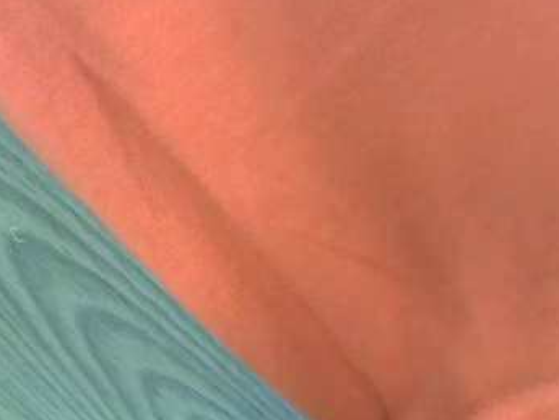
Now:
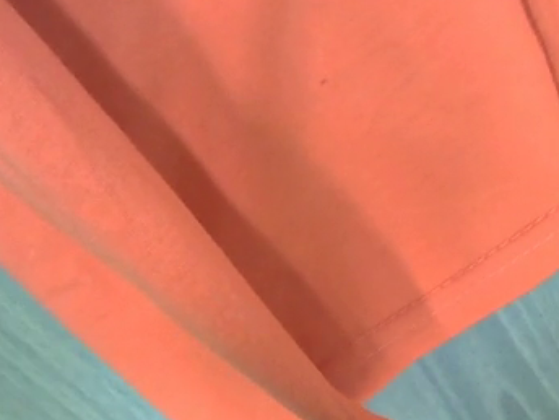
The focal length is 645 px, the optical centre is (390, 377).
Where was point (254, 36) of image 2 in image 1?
out of view
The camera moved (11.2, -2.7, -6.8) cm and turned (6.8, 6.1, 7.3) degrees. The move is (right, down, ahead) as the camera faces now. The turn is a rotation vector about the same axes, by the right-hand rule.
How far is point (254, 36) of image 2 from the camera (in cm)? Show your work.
Match in image 1: out of view, so can't triangulate
Depth: about 14.6 cm
